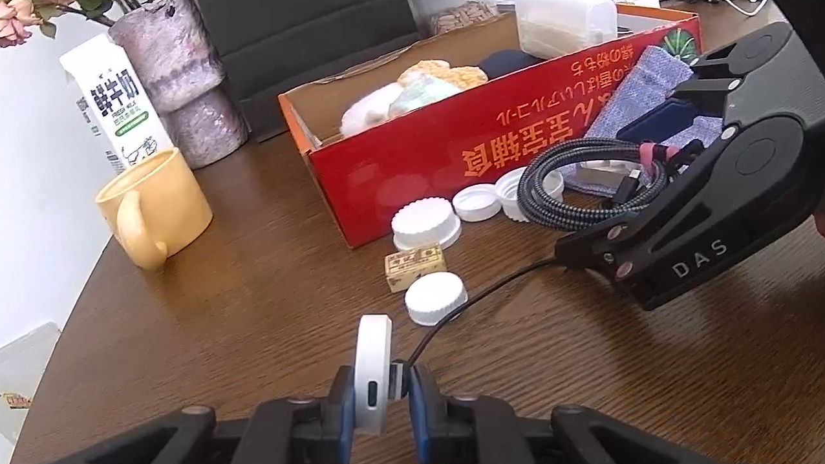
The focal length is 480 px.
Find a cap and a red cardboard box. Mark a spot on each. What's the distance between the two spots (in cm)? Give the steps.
Cap: at (435, 295), depth ~ 23.1 cm
Red cardboard box: at (485, 131), depth ~ 29.0 cm
Offset across the image ~ 10.4 cm
Depth offset = 29.0 - 23.1 = 5.9 cm
Distance = sqrt(offset across the image**2 + depth offset**2) = sqrt(10.4**2 + 5.9**2) = 12.0 cm
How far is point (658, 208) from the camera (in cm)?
16.0
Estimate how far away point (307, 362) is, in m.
0.24
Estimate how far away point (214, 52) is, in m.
0.57
